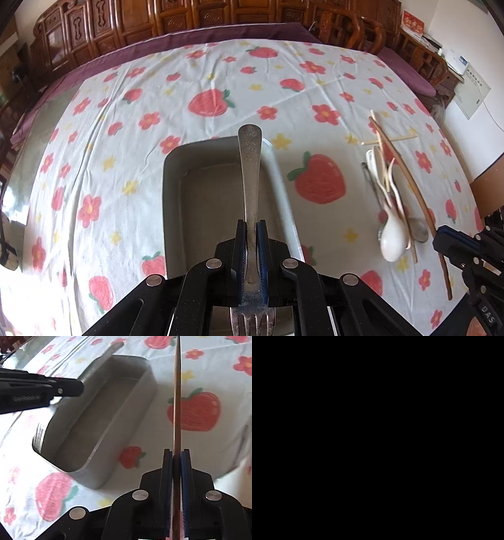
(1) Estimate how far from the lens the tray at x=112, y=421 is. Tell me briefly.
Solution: The tray at x=112, y=421 appears at a camera distance of 9.7 in.
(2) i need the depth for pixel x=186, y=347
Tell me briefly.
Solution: From the viewpoint of this photo, pixel x=186, y=347 is 14.5 in away.
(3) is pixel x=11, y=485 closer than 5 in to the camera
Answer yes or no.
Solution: no
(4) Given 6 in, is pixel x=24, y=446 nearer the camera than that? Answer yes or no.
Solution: no
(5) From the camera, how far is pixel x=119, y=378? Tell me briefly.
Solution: In this image, the depth of pixel x=119, y=378 is roughly 14.7 in.
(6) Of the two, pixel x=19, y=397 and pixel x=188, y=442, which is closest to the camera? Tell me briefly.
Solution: Of pixel x=188, y=442 and pixel x=19, y=397, the one nearer the lens is pixel x=19, y=397.
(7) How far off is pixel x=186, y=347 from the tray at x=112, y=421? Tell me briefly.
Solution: From the tray at x=112, y=421 to pixel x=186, y=347 it is 9.7 in.
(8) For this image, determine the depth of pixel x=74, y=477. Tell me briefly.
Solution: Pixel x=74, y=477 has a depth from the camera of 9.3 in.
